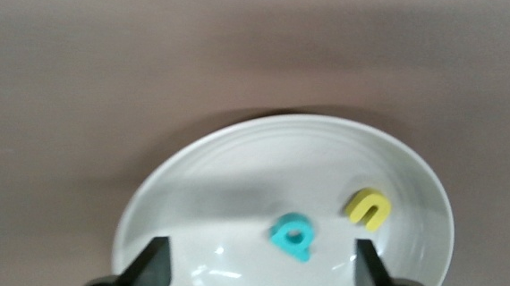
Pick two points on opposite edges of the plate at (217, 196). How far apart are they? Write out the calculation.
True size ≈ 19.1 cm
Opposite edges: (119, 225), (453, 225)
Size in pixels = 453 - 119 = 334 px
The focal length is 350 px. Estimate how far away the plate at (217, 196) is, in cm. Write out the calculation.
Distance = focal length * true size / size in pixels = 350 * 19.1 / 334 = 20.0 cm
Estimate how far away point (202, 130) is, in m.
0.193
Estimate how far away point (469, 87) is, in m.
0.200
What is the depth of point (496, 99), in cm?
20.5
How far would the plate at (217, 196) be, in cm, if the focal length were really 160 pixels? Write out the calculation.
Distance = focal length * true size / size in pixels = 160 * 19.1 / 334 = 9.1 cm
